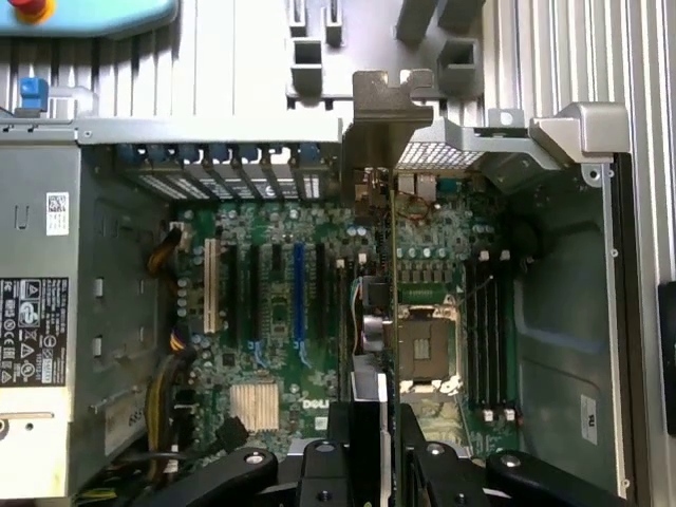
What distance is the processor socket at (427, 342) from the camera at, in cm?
Approximately 39.6 centimetres.
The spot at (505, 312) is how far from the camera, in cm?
Approximately 40.2 centimetres.
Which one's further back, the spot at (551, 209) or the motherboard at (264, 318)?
The motherboard at (264, 318).
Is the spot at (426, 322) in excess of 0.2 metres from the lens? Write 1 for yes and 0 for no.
1
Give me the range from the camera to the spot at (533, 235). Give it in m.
Approximately 0.358 metres.
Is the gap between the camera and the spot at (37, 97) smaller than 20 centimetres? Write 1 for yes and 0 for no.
0
